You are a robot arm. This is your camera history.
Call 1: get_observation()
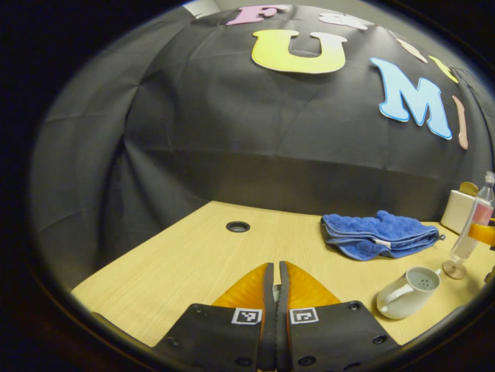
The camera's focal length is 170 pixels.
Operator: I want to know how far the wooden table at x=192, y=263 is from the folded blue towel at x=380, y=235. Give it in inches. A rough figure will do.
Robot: approximately 14 in
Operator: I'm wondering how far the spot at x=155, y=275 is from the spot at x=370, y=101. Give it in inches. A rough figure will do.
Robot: approximately 27 in
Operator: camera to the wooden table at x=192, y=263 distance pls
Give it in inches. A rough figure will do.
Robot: approximately 9 in
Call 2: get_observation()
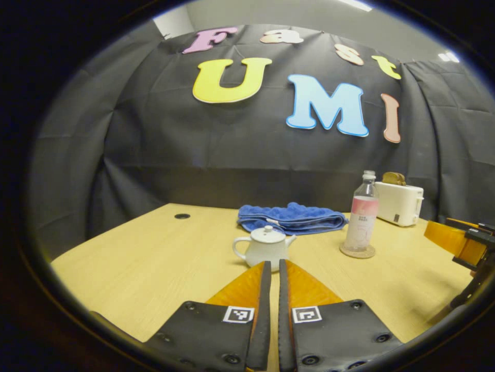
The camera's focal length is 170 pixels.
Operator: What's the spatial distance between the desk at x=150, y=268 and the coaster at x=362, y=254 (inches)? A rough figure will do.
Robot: approximately 17 in
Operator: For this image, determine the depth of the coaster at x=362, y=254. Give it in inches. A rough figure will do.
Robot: approximately 11 in
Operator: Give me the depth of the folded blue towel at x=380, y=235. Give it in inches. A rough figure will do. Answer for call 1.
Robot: approximately 10 in
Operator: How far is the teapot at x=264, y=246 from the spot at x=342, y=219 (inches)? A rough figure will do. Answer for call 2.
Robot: approximately 13 in
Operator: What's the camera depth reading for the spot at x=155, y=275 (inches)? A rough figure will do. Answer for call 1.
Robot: approximately 7 in
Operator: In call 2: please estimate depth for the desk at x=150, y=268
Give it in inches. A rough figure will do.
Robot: approximately 9 in
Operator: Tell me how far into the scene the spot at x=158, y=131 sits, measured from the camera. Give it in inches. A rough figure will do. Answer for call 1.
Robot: approximately 19 in
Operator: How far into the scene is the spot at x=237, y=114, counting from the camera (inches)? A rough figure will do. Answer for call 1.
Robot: approximately 17 in
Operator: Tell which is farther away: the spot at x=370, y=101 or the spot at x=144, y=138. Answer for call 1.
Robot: the spot at x=144, y=138
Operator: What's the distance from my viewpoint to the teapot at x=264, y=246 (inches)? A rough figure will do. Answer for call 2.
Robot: approximately 10 in
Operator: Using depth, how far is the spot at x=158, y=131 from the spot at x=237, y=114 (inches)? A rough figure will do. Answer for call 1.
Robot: approximately 11 in
